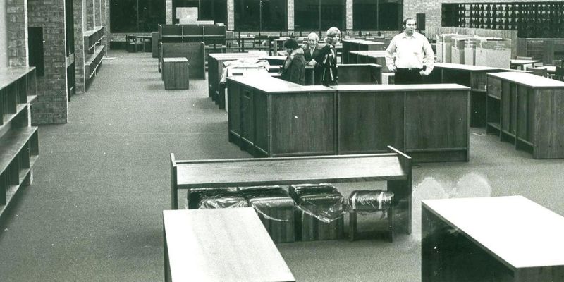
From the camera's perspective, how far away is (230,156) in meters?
10.8

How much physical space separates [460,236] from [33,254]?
329 centimetres

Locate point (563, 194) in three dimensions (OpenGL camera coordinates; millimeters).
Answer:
(2612, -500, -8344)

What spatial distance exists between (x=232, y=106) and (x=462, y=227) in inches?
300

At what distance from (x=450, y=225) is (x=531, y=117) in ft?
20.4

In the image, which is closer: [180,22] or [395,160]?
[395,160]

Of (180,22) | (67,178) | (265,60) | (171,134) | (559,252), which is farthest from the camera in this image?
(180,22)

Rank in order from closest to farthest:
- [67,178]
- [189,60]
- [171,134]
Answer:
[67,178] → [171,134] → [189,60]

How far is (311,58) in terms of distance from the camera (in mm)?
12797

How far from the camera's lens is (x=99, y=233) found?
716 cm

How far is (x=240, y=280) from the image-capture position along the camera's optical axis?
3.64 metres

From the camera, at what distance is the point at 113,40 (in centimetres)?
3562

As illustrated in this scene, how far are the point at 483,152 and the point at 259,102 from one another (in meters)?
2.81

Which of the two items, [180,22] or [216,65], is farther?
[180,22]

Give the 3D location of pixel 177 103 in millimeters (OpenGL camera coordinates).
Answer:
(-1966, 708, -16891)

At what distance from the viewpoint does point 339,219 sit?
6.95m

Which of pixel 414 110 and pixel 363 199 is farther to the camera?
pixel 414 110

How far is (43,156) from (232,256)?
734 cm

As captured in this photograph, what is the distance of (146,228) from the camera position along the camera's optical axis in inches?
288

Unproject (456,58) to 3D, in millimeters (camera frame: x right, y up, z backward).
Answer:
(3221, 1529, -16609)

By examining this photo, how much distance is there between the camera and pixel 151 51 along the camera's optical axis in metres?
33.4

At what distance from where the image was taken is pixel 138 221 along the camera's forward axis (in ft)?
24.8

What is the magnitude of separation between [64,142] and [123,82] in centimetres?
965
